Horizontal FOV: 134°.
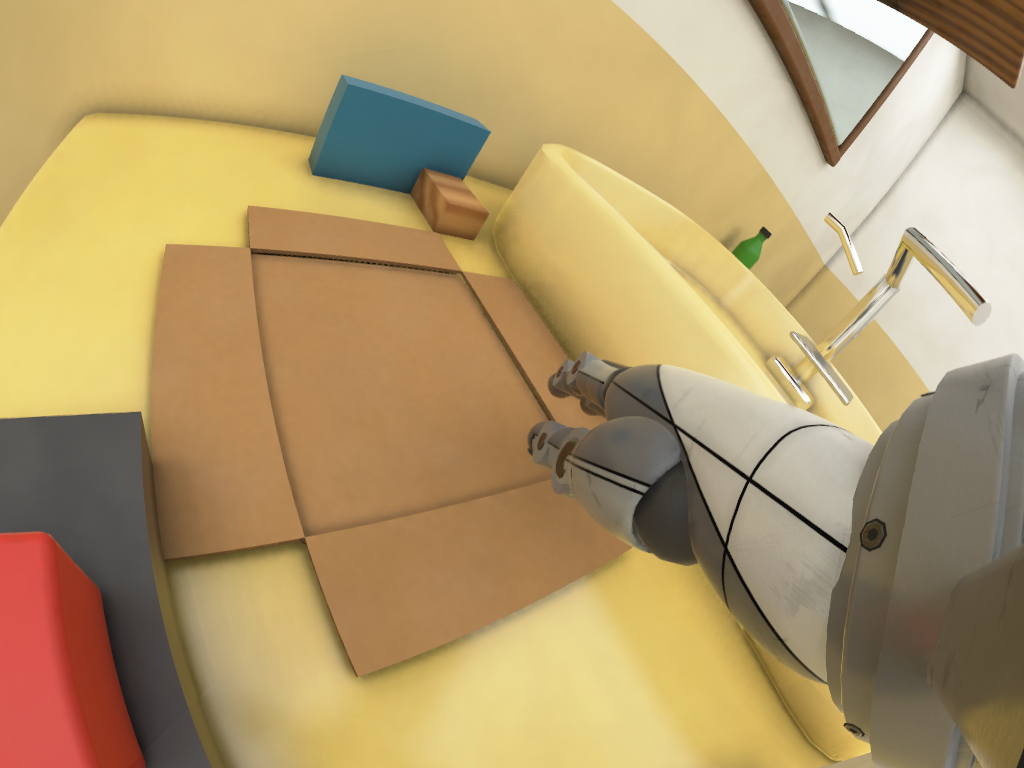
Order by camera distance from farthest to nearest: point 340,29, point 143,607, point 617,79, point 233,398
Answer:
point 617,79
point 340,29
point 233,398
point 143,607

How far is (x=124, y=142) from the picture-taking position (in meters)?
0.247

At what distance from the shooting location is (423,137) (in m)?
0.395

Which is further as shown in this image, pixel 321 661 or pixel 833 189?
pixel 833 189

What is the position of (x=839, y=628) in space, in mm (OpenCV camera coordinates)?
(43, 32, 40)

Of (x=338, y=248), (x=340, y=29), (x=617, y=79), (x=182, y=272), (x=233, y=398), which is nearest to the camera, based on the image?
(x=233, y=398)

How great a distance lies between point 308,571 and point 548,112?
0.640 metres

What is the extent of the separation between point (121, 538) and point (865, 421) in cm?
93.0

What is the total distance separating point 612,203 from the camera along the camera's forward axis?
0.638 metres

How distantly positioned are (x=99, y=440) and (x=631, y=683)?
265 millimetres

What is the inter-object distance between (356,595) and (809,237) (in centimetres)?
185.9

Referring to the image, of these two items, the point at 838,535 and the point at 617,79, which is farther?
the point at 617,79

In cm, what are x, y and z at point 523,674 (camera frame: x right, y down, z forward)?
(0.5, 13.3, 17.0)

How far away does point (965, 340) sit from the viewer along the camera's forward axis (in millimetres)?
1208

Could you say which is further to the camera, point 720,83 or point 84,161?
point 720,83

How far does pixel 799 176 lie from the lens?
99.3 cm

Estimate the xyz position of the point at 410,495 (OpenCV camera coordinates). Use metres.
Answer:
(-0.049, 0.054, 0.204)

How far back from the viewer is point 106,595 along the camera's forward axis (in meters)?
0.076

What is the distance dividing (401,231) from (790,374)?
705 millimetres

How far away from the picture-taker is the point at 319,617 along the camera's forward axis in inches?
5.69

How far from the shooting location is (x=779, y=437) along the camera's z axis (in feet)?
0.208

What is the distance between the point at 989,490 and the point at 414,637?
0.180 meters

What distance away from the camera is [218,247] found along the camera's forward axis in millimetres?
231
